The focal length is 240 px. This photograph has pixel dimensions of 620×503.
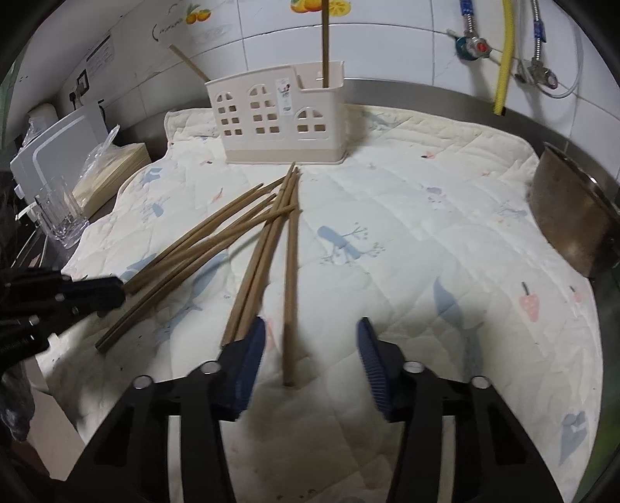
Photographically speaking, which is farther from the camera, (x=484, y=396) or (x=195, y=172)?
(x=195, y=172)

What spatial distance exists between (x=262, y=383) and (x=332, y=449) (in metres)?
0.055

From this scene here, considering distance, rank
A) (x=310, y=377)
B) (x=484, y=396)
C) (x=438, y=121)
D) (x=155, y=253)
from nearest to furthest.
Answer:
1. (x=484, y=396)
2. (x=310, y=377)
3. (x=155, y=253)
4. (x=438, y=121)

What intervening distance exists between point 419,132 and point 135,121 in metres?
0.699

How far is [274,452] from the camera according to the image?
9.5 cm

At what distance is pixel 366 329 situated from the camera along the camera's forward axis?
11.2cm

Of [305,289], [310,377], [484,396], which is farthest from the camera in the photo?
[305,289]

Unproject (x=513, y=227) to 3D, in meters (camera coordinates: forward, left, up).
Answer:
(0.192, -0.228, 0.040)

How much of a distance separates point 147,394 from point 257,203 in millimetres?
223

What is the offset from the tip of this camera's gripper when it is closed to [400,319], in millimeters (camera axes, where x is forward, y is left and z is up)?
(14, -58, 0)

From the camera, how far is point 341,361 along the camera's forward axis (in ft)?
0.426

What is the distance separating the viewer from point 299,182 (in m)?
0.275

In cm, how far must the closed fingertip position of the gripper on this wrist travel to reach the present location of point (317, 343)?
1.7

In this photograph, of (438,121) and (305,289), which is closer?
(305,289)

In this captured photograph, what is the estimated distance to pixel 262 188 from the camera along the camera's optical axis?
26.7cm

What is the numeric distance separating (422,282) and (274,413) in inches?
5.23

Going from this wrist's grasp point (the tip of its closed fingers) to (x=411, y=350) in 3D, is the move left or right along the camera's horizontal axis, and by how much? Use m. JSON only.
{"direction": "right", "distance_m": 0.061}

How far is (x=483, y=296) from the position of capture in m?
0.144

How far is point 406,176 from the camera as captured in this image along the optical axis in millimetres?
270

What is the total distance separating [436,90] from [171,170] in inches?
18.86

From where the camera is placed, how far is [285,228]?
0.217m

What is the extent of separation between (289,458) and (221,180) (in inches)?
12.90

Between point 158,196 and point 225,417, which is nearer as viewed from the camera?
point 225,417

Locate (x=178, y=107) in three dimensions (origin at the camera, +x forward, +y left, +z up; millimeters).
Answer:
(395, 297, 355)

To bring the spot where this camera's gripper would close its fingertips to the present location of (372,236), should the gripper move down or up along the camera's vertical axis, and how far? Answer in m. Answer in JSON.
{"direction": "up", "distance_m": 0.059}

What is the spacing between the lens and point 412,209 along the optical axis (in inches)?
8.71

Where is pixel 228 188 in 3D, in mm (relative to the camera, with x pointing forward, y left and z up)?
(288, 106, 98)
